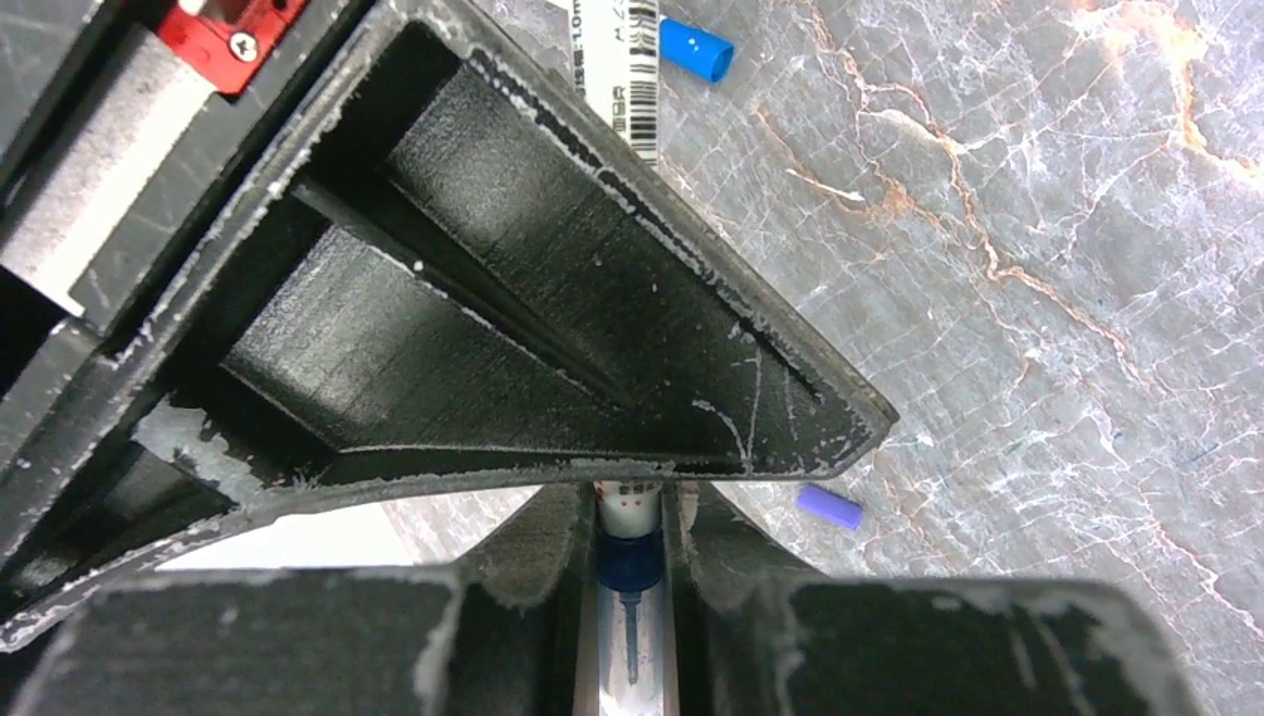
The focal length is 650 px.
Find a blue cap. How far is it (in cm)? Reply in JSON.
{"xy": [823, 503], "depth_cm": 31.8}
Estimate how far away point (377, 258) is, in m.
0.08
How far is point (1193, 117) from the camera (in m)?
0.19
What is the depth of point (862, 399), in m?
0.09
